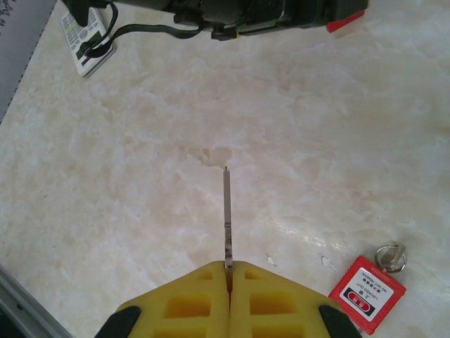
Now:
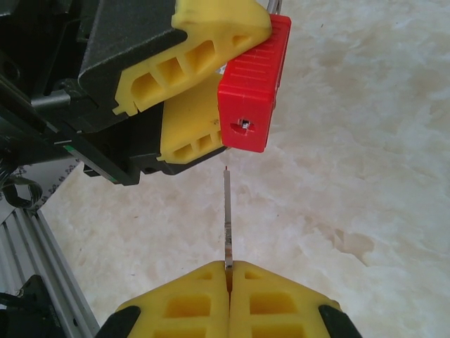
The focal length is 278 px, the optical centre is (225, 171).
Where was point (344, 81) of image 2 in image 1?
hidden
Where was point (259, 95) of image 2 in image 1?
moved
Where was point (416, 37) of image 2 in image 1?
out of view
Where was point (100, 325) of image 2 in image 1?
[36, 299]
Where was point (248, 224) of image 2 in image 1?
[136, 169]
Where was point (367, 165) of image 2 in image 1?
[220, 86]
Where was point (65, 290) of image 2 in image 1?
[1, 283]
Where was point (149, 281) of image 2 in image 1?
[68, 246]
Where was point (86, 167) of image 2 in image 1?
moved
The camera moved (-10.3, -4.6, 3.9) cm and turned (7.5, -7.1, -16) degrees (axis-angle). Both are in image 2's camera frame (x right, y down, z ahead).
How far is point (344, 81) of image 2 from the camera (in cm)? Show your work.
Match in image 1: hidden, so can't triangulate
Depth ≈ 38.4 cm
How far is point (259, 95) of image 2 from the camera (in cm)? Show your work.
Match in image 1: it moved, so can't triangulate
Depth ≈ 9.8 cm
